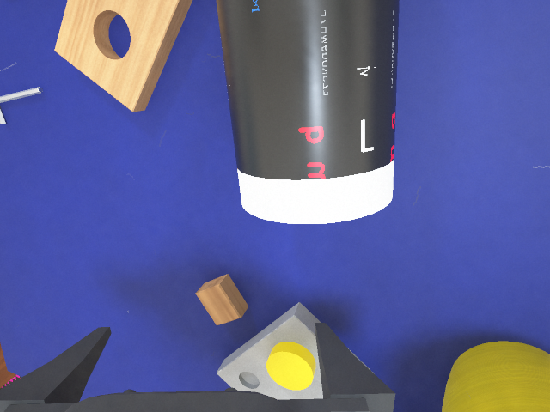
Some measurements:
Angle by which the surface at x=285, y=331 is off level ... 0°
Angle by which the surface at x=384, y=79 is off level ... 63°
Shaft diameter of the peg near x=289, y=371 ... 0.03 m
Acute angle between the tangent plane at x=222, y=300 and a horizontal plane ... 1°
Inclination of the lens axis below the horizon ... 62°
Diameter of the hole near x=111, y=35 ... 0.02 m
